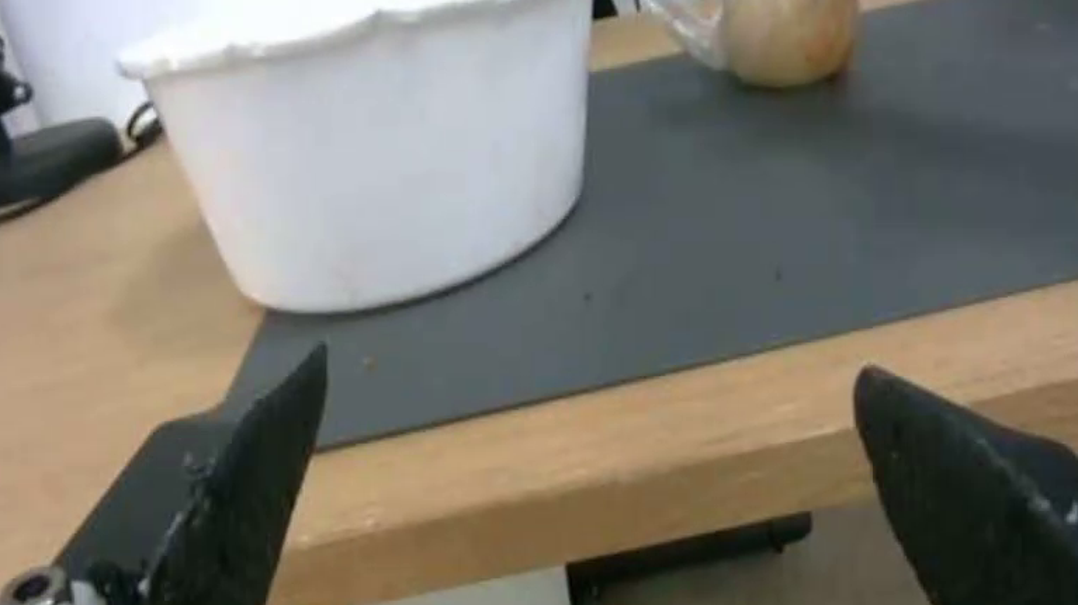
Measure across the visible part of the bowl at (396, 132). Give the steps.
True size ≈ 17.9 cm
Opposite edges: (186, 174), (586, 95)
Size in pixels = sqrt((586 - 186)^2 + (174 - 95)^2) = 408 px
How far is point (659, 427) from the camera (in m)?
0.219
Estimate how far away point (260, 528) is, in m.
0.102
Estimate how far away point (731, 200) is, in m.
0.331
